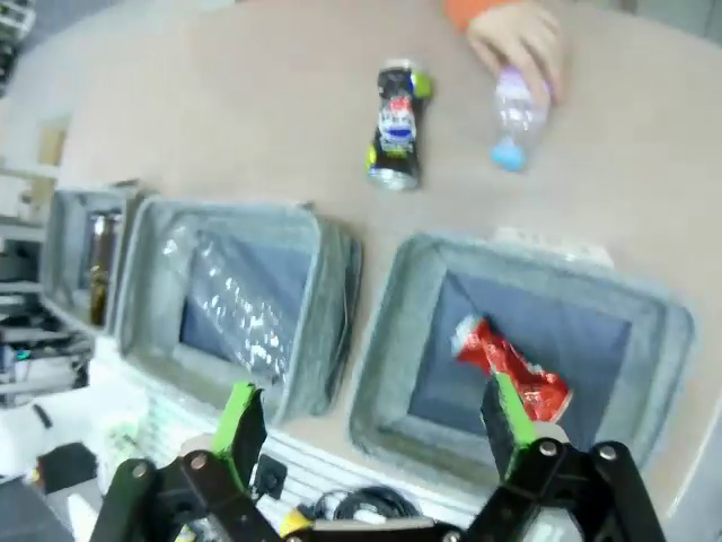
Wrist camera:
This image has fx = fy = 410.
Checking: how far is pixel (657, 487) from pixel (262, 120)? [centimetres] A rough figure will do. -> 65
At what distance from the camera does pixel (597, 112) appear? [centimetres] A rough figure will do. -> 35
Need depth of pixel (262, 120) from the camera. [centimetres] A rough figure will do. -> 50
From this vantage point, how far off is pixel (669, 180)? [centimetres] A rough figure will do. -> 32
